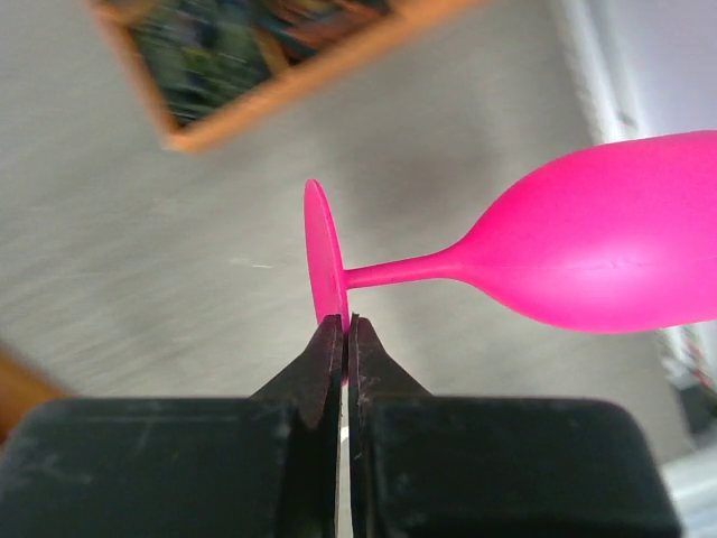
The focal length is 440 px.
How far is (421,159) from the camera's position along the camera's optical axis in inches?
13.35

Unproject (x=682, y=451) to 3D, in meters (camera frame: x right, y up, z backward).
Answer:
(0.310, -0.166, -0.409)

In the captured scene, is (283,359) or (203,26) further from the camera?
(283,359)

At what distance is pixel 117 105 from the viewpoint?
0.319 metres

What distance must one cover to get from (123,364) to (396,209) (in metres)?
0.259

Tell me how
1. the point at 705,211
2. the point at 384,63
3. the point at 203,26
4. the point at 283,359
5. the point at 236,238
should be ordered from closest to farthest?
the point at 705,211
the point at 203,26
the point at 384,63
the point at 236,238
the point at 283,359

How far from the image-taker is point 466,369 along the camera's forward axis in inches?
14.99

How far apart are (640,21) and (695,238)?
0.852ft

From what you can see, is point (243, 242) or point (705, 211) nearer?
point (705, 211)

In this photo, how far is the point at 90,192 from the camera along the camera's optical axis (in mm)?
332

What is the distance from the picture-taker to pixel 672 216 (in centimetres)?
13.7

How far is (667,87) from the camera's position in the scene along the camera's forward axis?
1.021 ft

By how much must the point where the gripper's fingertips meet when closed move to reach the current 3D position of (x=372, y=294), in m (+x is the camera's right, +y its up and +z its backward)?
(0.019, 0.001, -0.212)

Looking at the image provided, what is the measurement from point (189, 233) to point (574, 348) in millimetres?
337

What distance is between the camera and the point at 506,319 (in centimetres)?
37.2

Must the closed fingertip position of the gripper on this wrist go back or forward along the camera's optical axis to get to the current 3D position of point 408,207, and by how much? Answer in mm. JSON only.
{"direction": "forward", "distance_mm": 197}

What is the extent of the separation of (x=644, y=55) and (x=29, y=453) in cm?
40.9

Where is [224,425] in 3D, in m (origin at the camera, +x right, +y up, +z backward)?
(-0.010, -0.011, -0.033)

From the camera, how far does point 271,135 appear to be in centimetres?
32.9

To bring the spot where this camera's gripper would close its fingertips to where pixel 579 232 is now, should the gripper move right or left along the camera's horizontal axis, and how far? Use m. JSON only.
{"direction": "right", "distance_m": 0.078}

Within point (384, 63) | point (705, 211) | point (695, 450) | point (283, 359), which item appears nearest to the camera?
point (705, 211)

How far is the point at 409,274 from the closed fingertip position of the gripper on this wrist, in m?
0.033

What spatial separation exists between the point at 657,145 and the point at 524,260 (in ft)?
0.196

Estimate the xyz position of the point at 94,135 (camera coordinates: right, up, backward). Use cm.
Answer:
(-19.1, 10.3, -32.3)

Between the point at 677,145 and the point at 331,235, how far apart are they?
0.120 meters

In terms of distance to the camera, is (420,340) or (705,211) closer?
(705,211)

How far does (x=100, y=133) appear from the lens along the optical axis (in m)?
0.323
